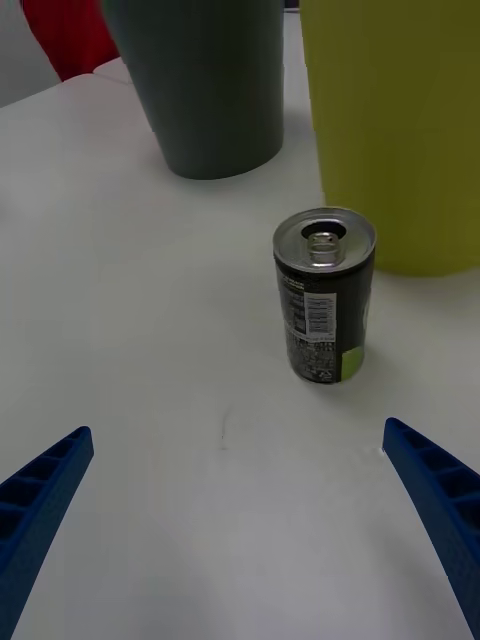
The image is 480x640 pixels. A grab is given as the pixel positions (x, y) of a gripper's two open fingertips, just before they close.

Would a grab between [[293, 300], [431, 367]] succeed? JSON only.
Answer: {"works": false, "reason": "finger_hits_object"}

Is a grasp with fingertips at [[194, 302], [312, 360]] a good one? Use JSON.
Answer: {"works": false, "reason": "misses"}

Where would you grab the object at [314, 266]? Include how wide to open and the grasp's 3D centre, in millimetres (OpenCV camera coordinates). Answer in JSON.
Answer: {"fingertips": [[257, 279], [389, 281]], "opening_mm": 73, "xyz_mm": [48, -24, 222]}

